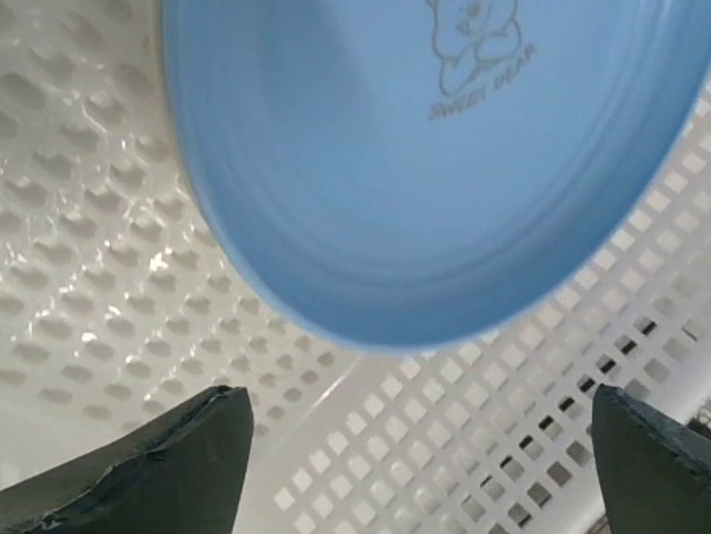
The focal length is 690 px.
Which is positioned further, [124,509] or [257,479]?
[257,479]

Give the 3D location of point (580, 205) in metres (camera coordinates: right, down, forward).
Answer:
(0.086, -0.023, 0.255)

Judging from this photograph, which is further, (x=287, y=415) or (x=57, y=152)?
(x=287, y=415)

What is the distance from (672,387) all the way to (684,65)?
0.380ft

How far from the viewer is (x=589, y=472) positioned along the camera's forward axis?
23.6 cm

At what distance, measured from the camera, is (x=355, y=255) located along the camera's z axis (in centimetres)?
22.9

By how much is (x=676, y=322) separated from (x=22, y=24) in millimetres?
224

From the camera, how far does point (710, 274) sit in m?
0.246

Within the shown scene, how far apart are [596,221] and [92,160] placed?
0.171 meters

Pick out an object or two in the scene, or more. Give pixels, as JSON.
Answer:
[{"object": "plate", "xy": [442, 121]}]

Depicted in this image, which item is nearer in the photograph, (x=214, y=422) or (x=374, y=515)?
(x=214, y=422)

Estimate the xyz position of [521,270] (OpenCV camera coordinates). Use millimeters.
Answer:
(63, 2, 253)

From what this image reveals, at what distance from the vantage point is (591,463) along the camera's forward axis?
238mm

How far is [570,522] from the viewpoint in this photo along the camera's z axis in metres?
0.233

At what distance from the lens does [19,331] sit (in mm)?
205

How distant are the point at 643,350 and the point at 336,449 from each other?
0.135m

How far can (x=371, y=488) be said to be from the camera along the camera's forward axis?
269mm

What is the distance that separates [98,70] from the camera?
18.1 centimetres
